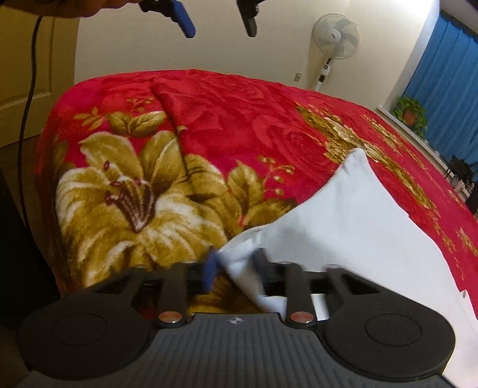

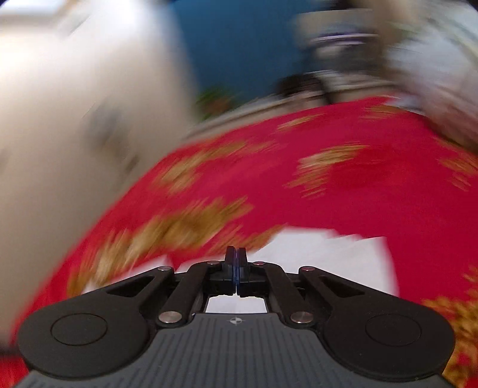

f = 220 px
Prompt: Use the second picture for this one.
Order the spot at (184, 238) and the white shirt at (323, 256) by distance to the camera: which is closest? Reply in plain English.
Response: It looks like the white shirt at (323, 256) is nearer.

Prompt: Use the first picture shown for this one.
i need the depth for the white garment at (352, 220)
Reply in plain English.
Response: The white garment at (352, 220) sits about 7.3 in away.

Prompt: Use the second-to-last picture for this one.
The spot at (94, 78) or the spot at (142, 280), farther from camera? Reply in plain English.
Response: The spot at (94, 78).

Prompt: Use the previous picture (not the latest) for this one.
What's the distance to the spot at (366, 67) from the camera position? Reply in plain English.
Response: 59.5 in, roughly.

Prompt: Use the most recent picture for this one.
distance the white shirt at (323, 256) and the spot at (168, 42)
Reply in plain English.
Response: I get 97.6 in.

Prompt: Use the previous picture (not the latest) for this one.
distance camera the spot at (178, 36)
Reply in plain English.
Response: The camera is 39.8 in from the spot at (178, 36).

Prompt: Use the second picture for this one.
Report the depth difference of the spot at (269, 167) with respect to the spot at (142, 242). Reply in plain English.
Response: The spot at (269, 167) sits 5.5 in further back.

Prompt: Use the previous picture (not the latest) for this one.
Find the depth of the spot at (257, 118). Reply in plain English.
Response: 13.9 in from the camera.

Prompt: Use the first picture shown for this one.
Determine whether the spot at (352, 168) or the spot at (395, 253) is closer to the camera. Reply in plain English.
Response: That's the spot at (395, 253).

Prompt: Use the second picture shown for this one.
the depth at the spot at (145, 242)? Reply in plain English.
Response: It's roughly 20.4 in from the lens.

